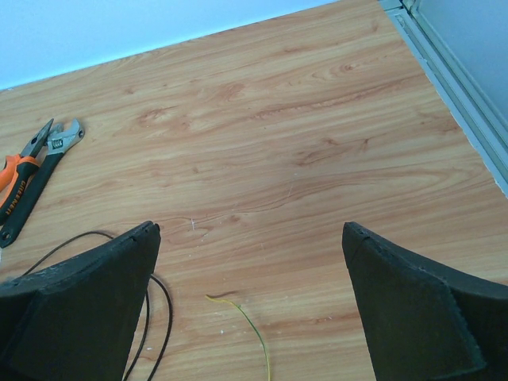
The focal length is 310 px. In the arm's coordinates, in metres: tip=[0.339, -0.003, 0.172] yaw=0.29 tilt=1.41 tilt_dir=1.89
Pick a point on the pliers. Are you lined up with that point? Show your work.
Pliers: pixel (21, 194)
Where the gripper would land, going straight down: (276, 298)
Gap right in the picture ≈ -0.320 m
Gap up in the picture ≈ 0.133 m
Picture right, in the arm's axes = (cos(yaw), sin(yaw)) = (cos(0.29), sin(0.29)) = (0.958, 0.286)
Picture up, in the arm's axes = (-sin(yaw), cos(yaw)) = (-0.286, 0.958)
Move = gap right × picture right + gap up × picture up = -0.320 × (0.958, 0.286) + 0.133 × (-0.286, 0.958) = (-0.345, 0.036) m
Target = tip + move = (0.339, -0.003) + (-0.345, 0.036) = (-0.006, 0.033) m
Length of the move = √((-0.345)² + 0.036²) = 0.347 m
Lined up (within 0.02 m)? 0.347 ≥ 0.02, so no
